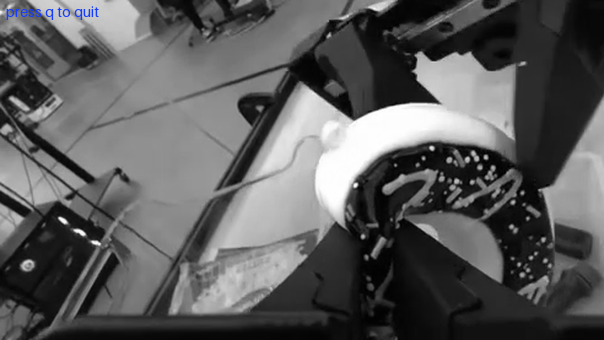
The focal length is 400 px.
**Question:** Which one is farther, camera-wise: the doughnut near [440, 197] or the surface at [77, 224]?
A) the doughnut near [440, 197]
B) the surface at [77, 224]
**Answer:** B

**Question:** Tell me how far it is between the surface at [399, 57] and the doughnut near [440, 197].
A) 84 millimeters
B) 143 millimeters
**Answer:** A

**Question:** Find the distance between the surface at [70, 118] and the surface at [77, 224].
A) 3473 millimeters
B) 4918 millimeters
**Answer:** A

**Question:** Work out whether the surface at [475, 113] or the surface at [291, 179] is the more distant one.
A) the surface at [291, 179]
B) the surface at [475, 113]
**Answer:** A

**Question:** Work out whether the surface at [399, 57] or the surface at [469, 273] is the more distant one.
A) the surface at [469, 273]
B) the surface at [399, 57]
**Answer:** B

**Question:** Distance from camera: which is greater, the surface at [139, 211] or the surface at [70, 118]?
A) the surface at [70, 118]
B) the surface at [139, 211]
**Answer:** A

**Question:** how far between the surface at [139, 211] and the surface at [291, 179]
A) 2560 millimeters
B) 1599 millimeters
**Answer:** A

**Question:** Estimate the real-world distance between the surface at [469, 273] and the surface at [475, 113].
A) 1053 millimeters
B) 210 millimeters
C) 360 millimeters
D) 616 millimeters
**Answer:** C

